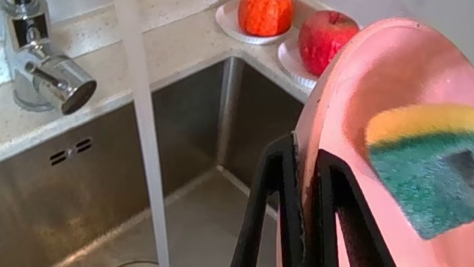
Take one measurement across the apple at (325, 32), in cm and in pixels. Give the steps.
Real span ≈ 7.4 cm
Endpoints: (301, 60), (342, 14)
Apparent span = √((342 − 301)² + (60 − 14)²) = 62 px
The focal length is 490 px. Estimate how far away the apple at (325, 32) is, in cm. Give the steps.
Depth = focal length × real span / apparent span = 490 × 7.4 / 62 = 58.5 cm
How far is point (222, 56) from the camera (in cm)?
65.7
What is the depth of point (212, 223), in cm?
75.8
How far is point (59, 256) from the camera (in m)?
0.660
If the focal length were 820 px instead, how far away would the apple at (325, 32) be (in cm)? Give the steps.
Depth = focal length × real span / apparent span = 820 × 7.4 / 62 = 97.9 cm
